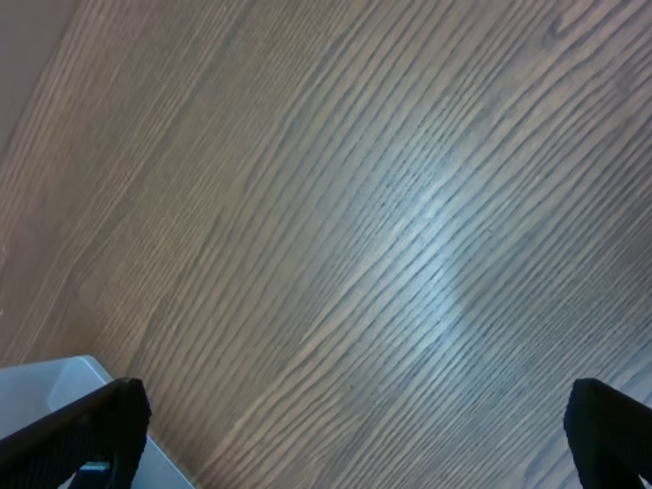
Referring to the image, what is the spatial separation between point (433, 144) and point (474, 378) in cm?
15.7

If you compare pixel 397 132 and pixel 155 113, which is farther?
pixel 155 113

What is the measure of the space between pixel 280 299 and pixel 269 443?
0.114m

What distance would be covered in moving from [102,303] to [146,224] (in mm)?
90

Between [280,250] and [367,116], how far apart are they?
0.119 meters

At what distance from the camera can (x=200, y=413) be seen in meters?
0.375

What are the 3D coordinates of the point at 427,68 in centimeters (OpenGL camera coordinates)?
(6.8, 11.8, -29.2)

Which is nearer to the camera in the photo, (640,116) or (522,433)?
(640,116)

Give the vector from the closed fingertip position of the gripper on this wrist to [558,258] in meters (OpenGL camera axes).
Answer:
(0.137, 0.026, -0.166)

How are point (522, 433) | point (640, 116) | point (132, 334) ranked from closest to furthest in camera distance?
point (640, 116)
point (522, 433)
point (132, 334)

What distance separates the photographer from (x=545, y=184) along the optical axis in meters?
0.264

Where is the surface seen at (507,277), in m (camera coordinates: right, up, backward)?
(0.115, -0.021, -0.274)

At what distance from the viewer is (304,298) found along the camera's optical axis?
1.090 ft

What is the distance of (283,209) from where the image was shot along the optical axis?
0.339 metres

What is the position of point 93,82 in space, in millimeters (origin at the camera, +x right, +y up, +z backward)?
(-216, 151, -419)

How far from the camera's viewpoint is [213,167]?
36.4 centimetres

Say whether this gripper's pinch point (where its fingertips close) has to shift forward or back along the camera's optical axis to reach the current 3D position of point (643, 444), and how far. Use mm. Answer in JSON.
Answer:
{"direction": "back", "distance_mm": 27}

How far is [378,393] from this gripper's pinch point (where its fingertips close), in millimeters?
229

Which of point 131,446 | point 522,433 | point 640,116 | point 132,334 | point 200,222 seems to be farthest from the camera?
point 132,334

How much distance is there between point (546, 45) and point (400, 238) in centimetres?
15.1

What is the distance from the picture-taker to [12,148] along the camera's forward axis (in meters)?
0.467

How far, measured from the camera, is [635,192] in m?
0.244

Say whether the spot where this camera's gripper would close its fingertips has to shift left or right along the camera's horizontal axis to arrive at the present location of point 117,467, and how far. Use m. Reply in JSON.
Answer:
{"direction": "left", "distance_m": 0.046}

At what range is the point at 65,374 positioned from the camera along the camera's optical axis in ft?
1.292

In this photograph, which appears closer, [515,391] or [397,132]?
[515,391]

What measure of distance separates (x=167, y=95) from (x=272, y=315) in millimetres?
209

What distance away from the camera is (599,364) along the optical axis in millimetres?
253
